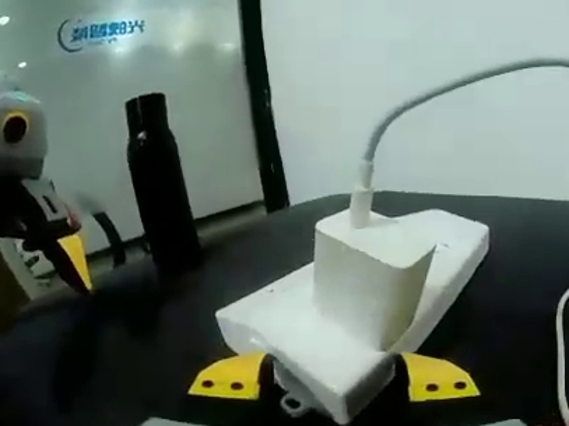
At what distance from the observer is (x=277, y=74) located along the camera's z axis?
0.725 metres

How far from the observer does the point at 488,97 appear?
34.4 cm

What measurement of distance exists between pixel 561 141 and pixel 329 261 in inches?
16.29

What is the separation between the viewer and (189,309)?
237mm

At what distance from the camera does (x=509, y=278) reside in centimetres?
16.5

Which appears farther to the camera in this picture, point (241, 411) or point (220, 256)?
point (220, 256)

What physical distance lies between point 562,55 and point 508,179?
222 millimetres

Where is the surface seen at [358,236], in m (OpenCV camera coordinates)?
(0.027, 0.009, 0.105)

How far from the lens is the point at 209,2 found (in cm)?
67.1

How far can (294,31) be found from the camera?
0.636m

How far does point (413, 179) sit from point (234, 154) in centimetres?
47.5

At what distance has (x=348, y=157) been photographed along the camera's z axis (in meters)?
0.612

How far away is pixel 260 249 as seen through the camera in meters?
0.367

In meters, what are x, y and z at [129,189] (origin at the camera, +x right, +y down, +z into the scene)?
(-0.376, -0.056, 0.637)

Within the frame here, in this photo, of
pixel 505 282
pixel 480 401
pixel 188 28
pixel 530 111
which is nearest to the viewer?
pixel 480 401

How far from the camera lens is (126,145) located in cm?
61.8

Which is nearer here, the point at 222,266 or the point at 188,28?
the point at 222,266

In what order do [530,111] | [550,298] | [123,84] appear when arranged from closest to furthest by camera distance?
1. [550,298]
2. [530,111]
3. [123,84]

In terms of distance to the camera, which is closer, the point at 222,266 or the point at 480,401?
the point at 480,401

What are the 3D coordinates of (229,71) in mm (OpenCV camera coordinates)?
(-164, -386, 742)

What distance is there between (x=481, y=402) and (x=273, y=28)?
853mm

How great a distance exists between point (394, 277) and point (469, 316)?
0.327 ft

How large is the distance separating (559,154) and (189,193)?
771 mm
